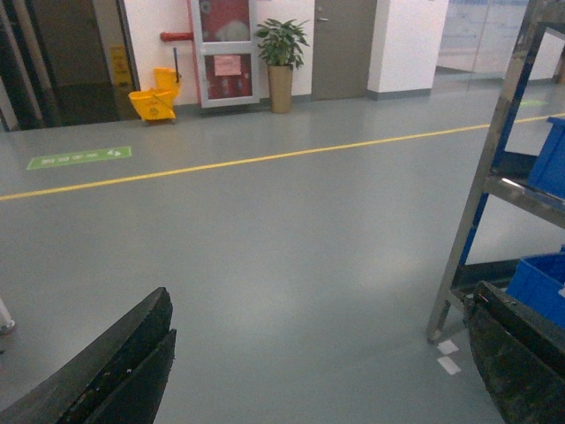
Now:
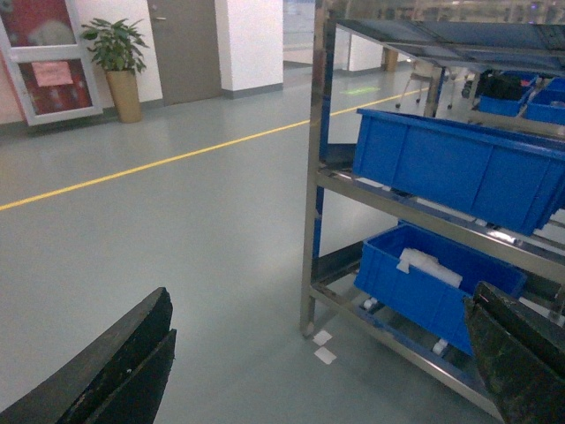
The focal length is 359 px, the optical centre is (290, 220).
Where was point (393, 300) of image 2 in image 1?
hidden
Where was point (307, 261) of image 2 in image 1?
[452, 265]
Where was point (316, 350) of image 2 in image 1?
[439, 357]
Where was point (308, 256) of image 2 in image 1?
[454, 261]
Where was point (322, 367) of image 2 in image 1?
[444, 375]
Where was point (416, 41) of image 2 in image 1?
out of view
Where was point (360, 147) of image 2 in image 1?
[543, 157]
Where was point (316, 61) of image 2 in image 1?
[514, 65]
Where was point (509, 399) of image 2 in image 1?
on the gripper
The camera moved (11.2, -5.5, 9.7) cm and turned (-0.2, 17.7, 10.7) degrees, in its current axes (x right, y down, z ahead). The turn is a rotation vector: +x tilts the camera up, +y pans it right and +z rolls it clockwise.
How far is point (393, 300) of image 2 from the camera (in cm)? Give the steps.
In image 1: hidden, so can't triangulate
Estimated depth ≈ 111.0 cm
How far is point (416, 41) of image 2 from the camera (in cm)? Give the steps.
In image 1: out of view, so can't triangulate
Estimated depth ≈ 91.0 cm
